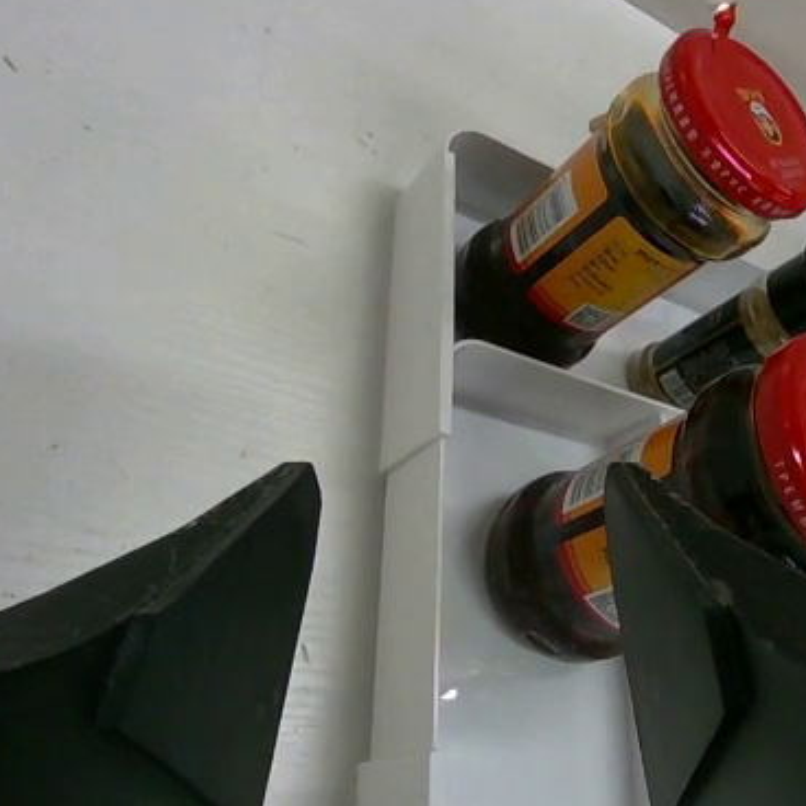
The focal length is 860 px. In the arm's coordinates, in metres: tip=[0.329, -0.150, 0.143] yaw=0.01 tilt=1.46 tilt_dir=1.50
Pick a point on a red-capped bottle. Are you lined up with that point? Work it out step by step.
Red-capped bottle: pixel (804, 452)
Going straight down, the gripper lands at: (211, 645)
Error right in the image ≈ 0.088 m
Error up in the image ≈ 0.026 m
Image right, in the arm's axes = (cos(yaw), sin(yaw)) = (cos(0.01), sin(0.01)) = (1.000, 0.010)
Image up, in the arm's axes = (-sin(yaw), cos(yaw)) = (-0.010, 1.000)
Move = error right · image right + error up · image up = 0.088 · (1.000, 0.010) + 0.026 · (-0.010, 1.000) = (0.088, 0.027) m
Goal = tip + move = (0.329, -0.150) + (0.088, 0.027) = (0.417, -0.123) m
Distance to move = √(0.088² + 0.027²) = 0.092 m
Lined up (within 0.02 m)? 0.092 ≥ 0.02, so no
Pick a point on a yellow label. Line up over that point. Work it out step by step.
Yellow label: pixel (616, 270)
Going straight down, the gripper lands at: (211, 645)
Error right in the image ≈ 0.089 m
Error up in the image ≈ 0.118 m
Image right, in the arm's axes = (cos(yaw), sin(yaw)) = (cos(0.01), sin(0.01)) = (1.000, 0.010)
Image up, in the arm's axes = (-sin(yaw), cos(yaw)) = (-0.010, 1.000)
Move = error right · image right + error up · image up = 0.089 · (1.000, 0.010) + 0.118 · (-0.010, 1.000) = (0.088, 0.119) m
Goal = tip + move = (0.329, -0.150) + (0.088, 0.119) = (0.417, -0.031) m
Distance to move = √(0.088² + 0.119²) = 0.148 m
Lined up already (within 0.02 m)? 0.148 ≥ 0.02, so no
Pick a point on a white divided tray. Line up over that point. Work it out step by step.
White divided tray: pixel (498, 789)
Going straight down, the gripper lands at: (211, 645)
Error right in the image ≈ 0.097 m
Error up in the image ≈ -0.032 m
Image right, in the arm's axes = (cos(yaw), sin(yaw)) = (cos(0.01), sin(0.01)) = (1.000, 0.010)
Image up, in the arm's axes = (-sin(yaw), cos(yaw)) = (-0.010, 1.000)
Move = error right · image right + error up · image up = 0.097 · (1.000, 0.010) + (-0.032) · (-0.010, 1.000) = (0.097, -0.031) m
Goal = tip + move = (0.329, -0.150) + (0.097, -0.031) = (0.426, -0.181) m
Distance to move = √(0.097² + (-0.031)²) = 0.102 m
Lined up already (within 0.02 m)? 0.102 ≥ 0.02, so no
